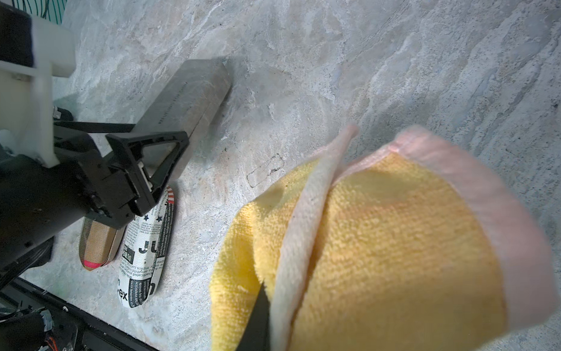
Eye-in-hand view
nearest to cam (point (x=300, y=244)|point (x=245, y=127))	Point (x=300, y=244).
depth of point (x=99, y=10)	0.494 m.
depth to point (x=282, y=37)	0.291 m.
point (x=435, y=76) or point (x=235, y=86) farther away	Point (x=235, y=86).
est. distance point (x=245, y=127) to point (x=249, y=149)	0.031 m.
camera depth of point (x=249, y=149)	0.278 m.
